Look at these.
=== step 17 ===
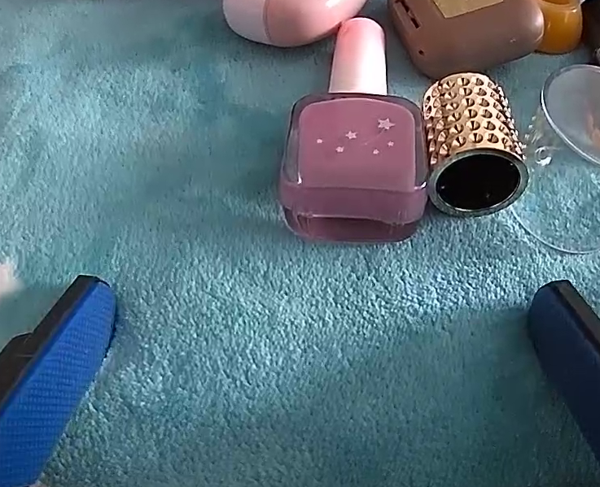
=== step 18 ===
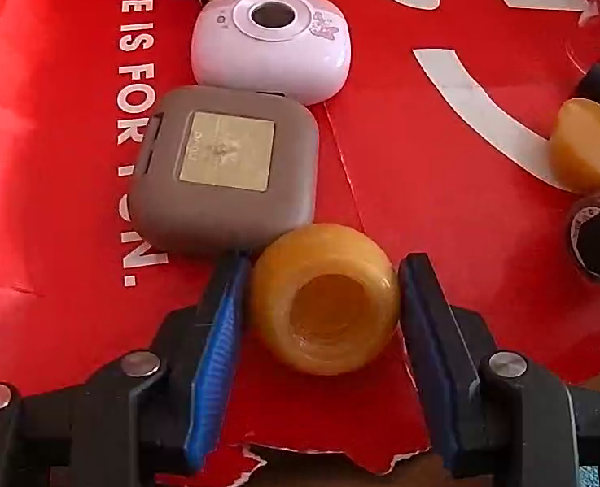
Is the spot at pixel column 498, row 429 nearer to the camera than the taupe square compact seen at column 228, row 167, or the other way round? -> The spot at pixel column 498, row 429.
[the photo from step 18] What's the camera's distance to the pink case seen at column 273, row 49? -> 13.9 cm.
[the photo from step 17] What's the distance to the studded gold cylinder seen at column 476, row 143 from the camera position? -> 11.1 cm.
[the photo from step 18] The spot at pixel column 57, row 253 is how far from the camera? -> 12.7 cm.
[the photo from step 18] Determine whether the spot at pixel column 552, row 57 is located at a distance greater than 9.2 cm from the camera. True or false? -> True.
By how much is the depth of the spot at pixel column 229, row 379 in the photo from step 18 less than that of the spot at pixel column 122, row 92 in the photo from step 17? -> 5.5 cm.
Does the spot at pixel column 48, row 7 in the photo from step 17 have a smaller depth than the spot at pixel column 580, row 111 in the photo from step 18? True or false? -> False.
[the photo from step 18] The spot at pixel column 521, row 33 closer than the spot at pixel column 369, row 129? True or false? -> False.
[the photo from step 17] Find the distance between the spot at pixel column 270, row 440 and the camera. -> 9.8 cm.
